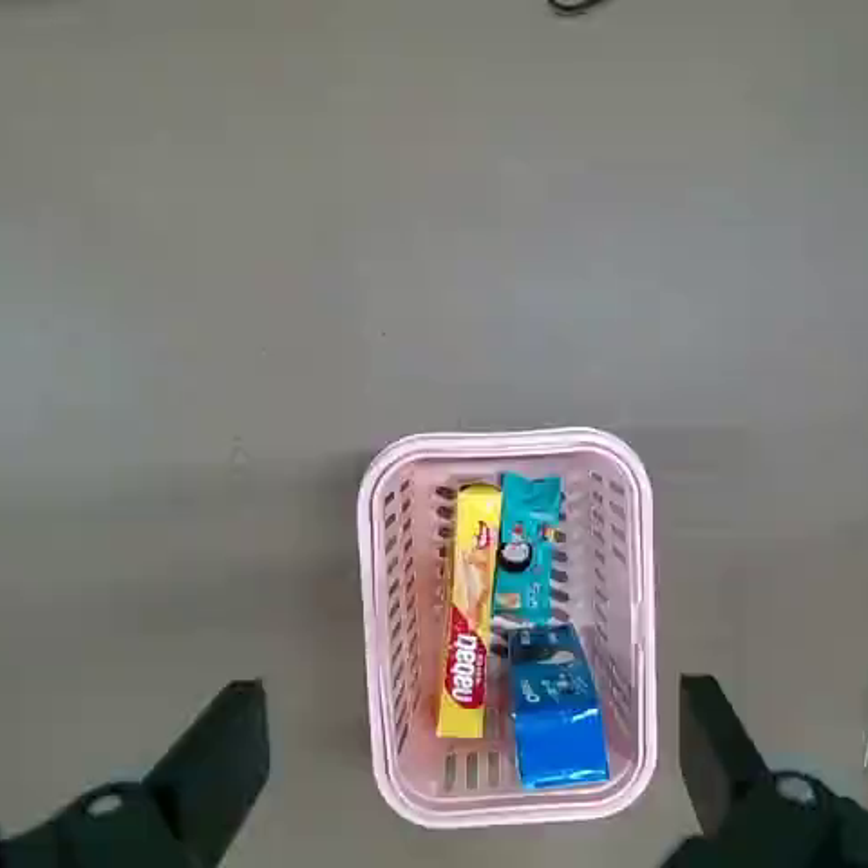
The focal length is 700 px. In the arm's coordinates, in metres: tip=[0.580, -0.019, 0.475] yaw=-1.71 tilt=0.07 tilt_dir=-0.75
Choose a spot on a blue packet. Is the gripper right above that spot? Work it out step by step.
Blue packet: pixel (559, 707)
Where the gripper would land: (487, 480)
Error right in the image ≈ 0.047 m
Error up in the image ≈ -0.144 m
Image right, in the arm's axes = (cos(yaw), sin(yaw)) = (cos(-1.71), sin(-1.71)) = (-0.139, -0.990)
Image up, in the arm's axes = (-sin(yaw), cos(yaw)) = (0.990, -0.139)
Move = error right × image right + error up × image up = 0.047 × (-0.139, -0.990) + (-0.144) × (0.990, -0.139) = (-0.149, -0.027) m
Target = tip + move = (0.580, -0.019) + (-0.149, -0.027) = (0.431, -0.046) m
Distance to move = √((-0.149)² + (-0.027)²) = 0.151 m
Lined up (within 0.02 m)? 0.151 ≥ 0.02, so no
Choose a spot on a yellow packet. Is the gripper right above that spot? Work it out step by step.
Yellow packet: pixel (471, 615)
Where the gripper would land: (487, 480)
Error right in the image ≈ -0.013 m
Error up in the image ≈ -0.102 m
Image right, in the arm's axes = (cos(yaw), sin(yaw)) = (cos(-1.71), sin(-1.71)) = (-0.139, -0.990)
Image up, in the arm's axes = (-sin(yaw), cos(yaw)) = (0.990, -0.139)
Move = error right × image right + error up × image up = -0.013 × (-0.139, -0.990) + (-0.102) × (0.990, -0.139) = (-0.099, 0.027) m
Target = tip + move = (0.580, -0.019) + (-0.099, 0.027) = (0.481, 0.008) m
Distance to move = √((-0.099)² + 0.027²) = 0.103 m
Lined up (within 0.02 m)? 0.103 ≥ 0.02, so no
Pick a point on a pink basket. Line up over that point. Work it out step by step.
Pink basket: pixel (382, 633)
Where the gripper would land: (487, 480)
Error right in the image ≈ -0.074 m
Error up in the image ≈ -0.100 m
Image right, in the arm's axes = (cos(yaw), sin(yaw)) = (cos(-1.71), sin(-1.71)) = (-0.139, -0.990)
Image up, in the arm's axes = (-sin(yaw), cos(yaw)) = (0.990, -0.139)
Move = error right × image right + error up × image up = -0.074 × (-0.139, -0.990) + (-0.100) × (0.990, -0.139) = (-0.089, 0.087) m
Target = tip + move = (0.580, -0.019) + (-0.089, 0.087) = (0.491, 0.068) m
Distance to move = √((-0.089)² + 0.087²) = 0.124 m
Lined up to begin with (within 0.02 m)? 0.124 ≥ 0.02, so no
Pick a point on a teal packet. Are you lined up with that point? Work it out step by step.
Teal packet: pixel (528, 541)
Where the gripper would land: (487, 480)
Error right in the image ≈ 0.034 m
Error up in the image ≈ -0.058 m
Image right, in the arm's axes = (cos(yaw), sin(yaw)) = (cos(-1.71), sin(-1.71)) = (-0.139, -0.990)
Image up, in the arm's axes = (-sin(yaw), cos(yaw)) = (0.990, -0.139)
Move = error right × image right + error up × image up = 0.034 × (-0.139, -0.990) + (-0.058) × (0.990, -0.139) = (-0.062, -0.026) m
Target = tip + move = (0.580, -0.019) + (-0.062, -0.026) = (0.518, -0.045) m
Distance to move = √((-0.062)² + (-0.026)²) = 0.067 m
Lined up (within 0.02 m)? 0.067 ≥ 0.02, so no
